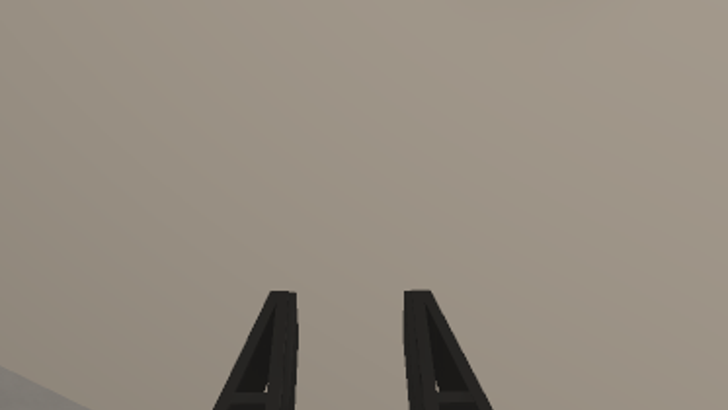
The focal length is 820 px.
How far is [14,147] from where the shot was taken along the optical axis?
0.353 meters

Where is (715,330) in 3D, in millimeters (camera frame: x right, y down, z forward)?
(168, 60, 409)

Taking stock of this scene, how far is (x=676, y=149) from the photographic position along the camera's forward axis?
1.133 ft

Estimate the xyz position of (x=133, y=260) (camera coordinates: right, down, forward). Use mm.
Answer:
(-111, 27, 391)

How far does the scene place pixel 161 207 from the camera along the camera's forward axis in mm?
371

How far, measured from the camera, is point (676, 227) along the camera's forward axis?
1.216ft

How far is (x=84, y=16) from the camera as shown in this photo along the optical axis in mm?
314

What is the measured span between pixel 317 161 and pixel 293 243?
0.048 meters

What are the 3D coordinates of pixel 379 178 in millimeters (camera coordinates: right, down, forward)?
(7, -12, 358)

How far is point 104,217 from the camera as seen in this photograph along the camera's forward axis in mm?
376

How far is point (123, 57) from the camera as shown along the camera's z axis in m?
0.324

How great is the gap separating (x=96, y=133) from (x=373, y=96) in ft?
0.395

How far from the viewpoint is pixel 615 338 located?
41.4cm

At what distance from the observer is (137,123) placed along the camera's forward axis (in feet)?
1.128
